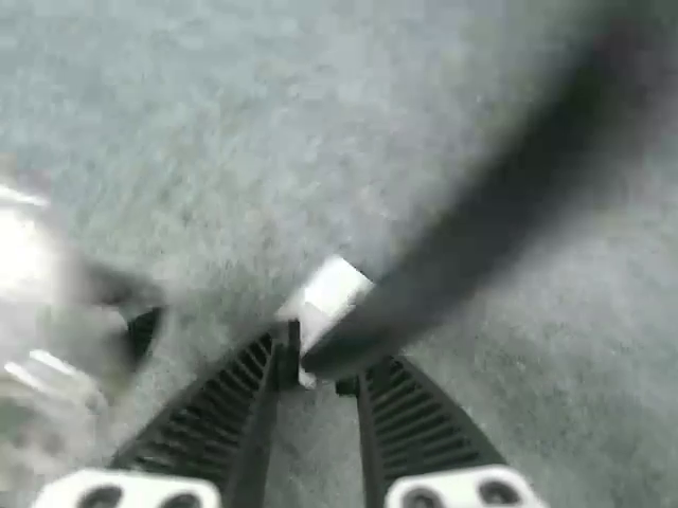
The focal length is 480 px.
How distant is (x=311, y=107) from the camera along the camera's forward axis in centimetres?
25.1

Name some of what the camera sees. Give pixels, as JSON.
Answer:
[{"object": "dark cable", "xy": [510, 202]}]

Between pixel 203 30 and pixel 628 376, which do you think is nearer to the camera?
pixel 628 376

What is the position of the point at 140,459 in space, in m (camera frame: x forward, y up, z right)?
(0.081, -0.035, -0.032)

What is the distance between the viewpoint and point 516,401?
7.91 inches

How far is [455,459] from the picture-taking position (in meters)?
0.083

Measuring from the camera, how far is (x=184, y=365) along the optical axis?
0.223 metres

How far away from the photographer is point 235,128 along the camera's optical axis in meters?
0.253

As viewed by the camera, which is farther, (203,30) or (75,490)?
(203,30)

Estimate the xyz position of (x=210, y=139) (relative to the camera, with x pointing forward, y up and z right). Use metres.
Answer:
(0.253, 0.057, -0.065)

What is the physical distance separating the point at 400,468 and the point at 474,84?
0.680 ft

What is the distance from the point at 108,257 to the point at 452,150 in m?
0.179

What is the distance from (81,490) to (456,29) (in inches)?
9.94

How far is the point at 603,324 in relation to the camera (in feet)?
0.669

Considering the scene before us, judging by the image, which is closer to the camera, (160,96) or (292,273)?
(292,273)

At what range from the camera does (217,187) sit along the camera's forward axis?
9.68 inches

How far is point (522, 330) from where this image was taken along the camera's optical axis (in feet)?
0.683

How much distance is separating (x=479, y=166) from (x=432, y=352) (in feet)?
0.297
